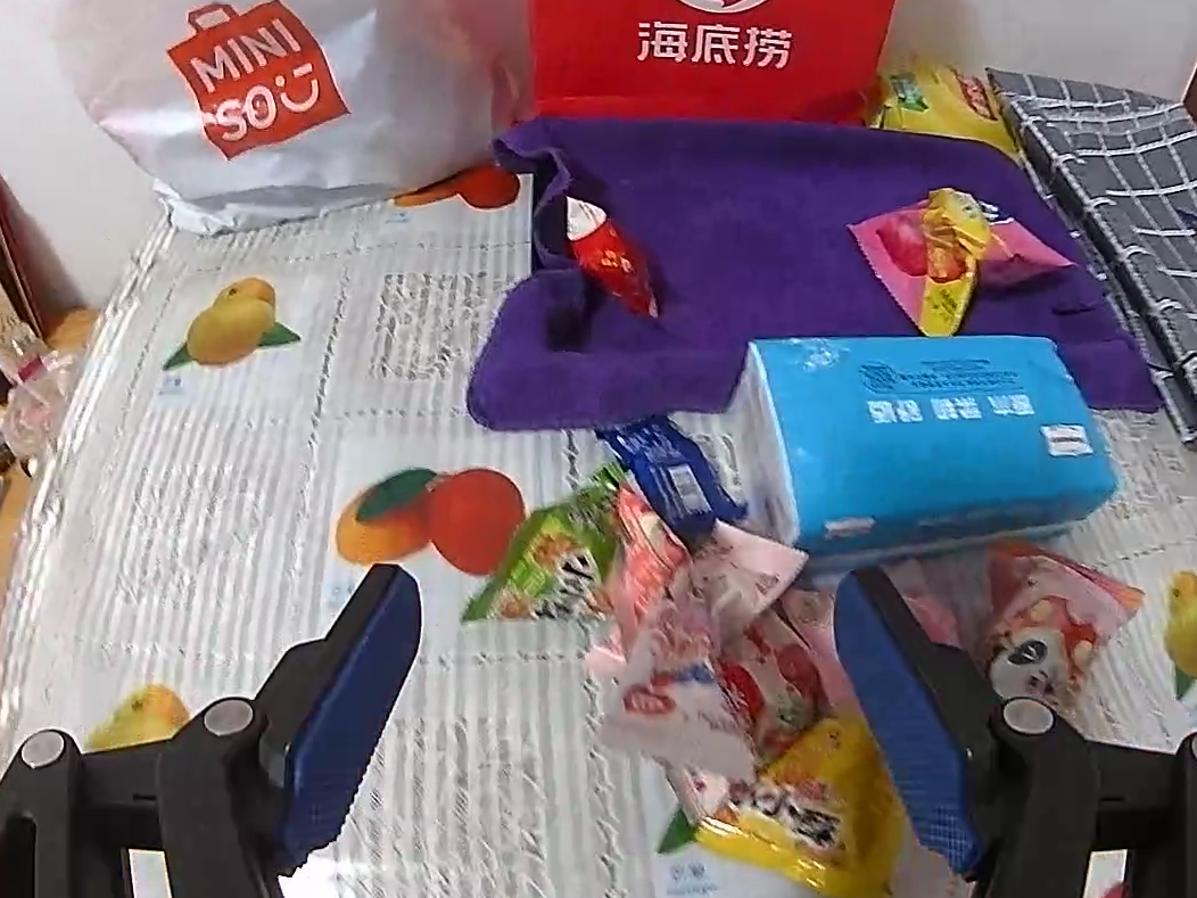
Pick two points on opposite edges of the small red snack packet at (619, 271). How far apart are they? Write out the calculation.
Actual size ≈ 7.3 cm
Edge pixels: (566, 206), (656, 316)
Size in pixels = sqrt((656 - 566)^2 + (316 - 206)^2) = 142 px
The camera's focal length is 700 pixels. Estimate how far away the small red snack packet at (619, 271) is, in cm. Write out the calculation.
Depth = focal length * actual size / size in pixels = 700 * 7.3 / 142 = 36.0 cm
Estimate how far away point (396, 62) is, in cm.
34.3
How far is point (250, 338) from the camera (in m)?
0.346
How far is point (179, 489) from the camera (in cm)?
28.6
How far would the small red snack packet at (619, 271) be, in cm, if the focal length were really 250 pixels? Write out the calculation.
Depth = focal length * actual size / size in pixels = 250 * 7.3 / 142 = 12.9 cm
